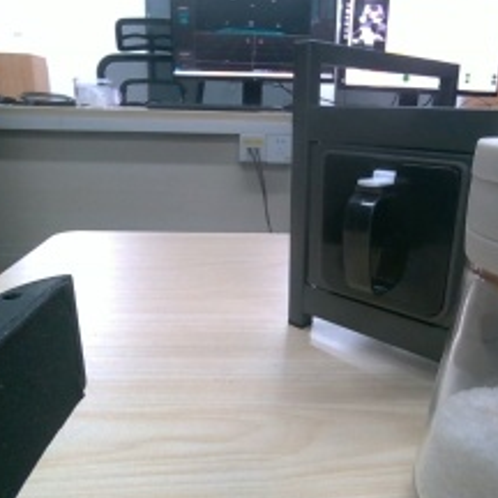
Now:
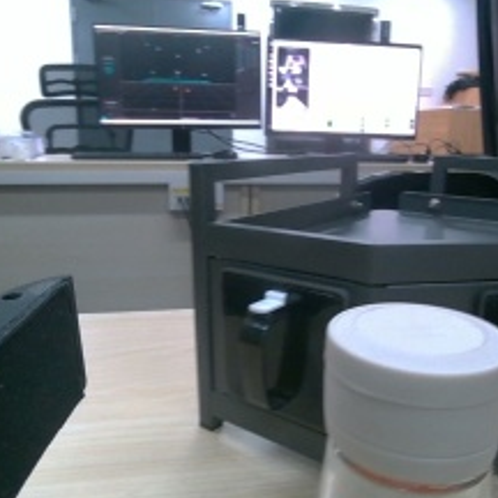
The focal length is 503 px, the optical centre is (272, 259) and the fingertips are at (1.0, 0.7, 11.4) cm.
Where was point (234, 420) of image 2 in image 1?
[326, 316]
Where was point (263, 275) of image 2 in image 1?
[371, 155]
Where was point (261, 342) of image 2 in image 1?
[368, 220]
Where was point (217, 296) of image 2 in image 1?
[317, 184]
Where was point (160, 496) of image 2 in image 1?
[253, 375]
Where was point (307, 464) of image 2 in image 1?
[402, 359]
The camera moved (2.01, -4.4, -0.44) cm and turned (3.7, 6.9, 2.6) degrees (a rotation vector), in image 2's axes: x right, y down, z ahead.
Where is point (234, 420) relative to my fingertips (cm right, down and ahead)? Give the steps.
Match in image 1: (326, 316)
Lens distortion: small
With the camera's turn undone = (326, 316) rotated by (-3.7, -6.9, -2.6) degrees = (269, 348)
Disparity in y = 348 − 420 = -72 px
Pixels from centre = 348 − 259 = 89 px
Depth = (focal length × move down − pixels from centre × move ahead) / disparity = (503 × (-4.4) − 89 × (-0.44)) / (-72) = (-2213.2 − (-39.16)) / (-72) = -2174.04 / (-72) = 30.2 cm
Right of the camera = (x − centre x) × depth / focal length = (234 − 272) × 30.2 / 503 = -2.3 cm
Down from the camera = (y − centre y) × depth / focal length = (420 − 259) × 30.2 / 503 = 9.7 cm
Offset = (right, down, depth) − fingertips = (-2.3, 9.7, 30.2) − (1.0, 0.7, 11.4) = (-3.3, 9.0, 18.8) cm
Between the fingers? no
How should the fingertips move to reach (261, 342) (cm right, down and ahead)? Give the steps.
Match in image 1: (368, 220)
Lens distortion: small
With the camera's turn undone = (368, 220) rotated by (-3.7, -6.9, -2.6) degrees = (305, 250)
Disparity in y = 250 − 342 = -92 px
Pixels from centre = 250 − 259 = -9 px
Depth = (focal length × move down − pixels from centre × move ahead) / disparity = (503 × (-4.4) − (-9) × (-0.44)) / (-92) = (-2213.2 − 3.96) / (-92) = -2217.16 / (-92) = 24.1 cm
Right of the camera = (x − centre x) × depth / focal length = (261 − 272) × 24.1 / 503 = -0.5 cm
Down from the camera = (y − centre y) × depth / focal length = (342 − 259) × 24.1 / 503 = 4.0 cm
Offset = (right, down, depth) − fingertips = (-0.5, 4.0, 24.1) − (1.0, 0.7, 11.4) = (-1.5, 3.3, 12.7) cm
Between the fingers? no
